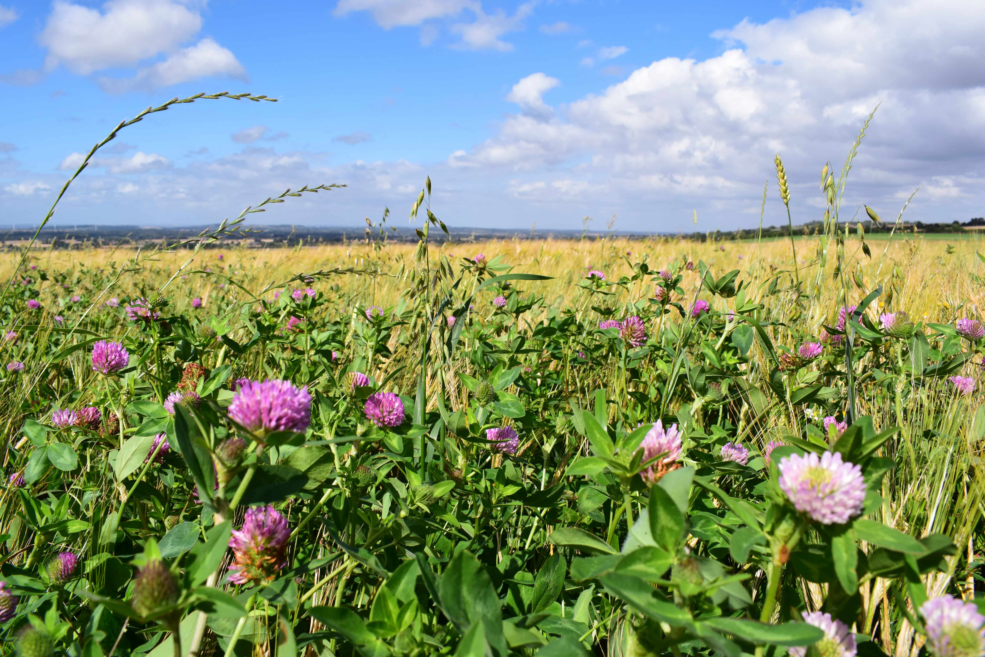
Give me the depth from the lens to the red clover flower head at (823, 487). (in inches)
around 8.7in
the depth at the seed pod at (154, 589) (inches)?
around 8.5in
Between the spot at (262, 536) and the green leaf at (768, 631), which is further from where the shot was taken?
the spot at (262, 536)
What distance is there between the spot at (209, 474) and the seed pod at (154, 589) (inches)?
around 1.6in
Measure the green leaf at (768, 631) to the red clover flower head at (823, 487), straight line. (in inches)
around 1.9in
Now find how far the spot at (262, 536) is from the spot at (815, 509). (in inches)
around 8.2in
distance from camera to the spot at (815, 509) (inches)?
around 8.7in
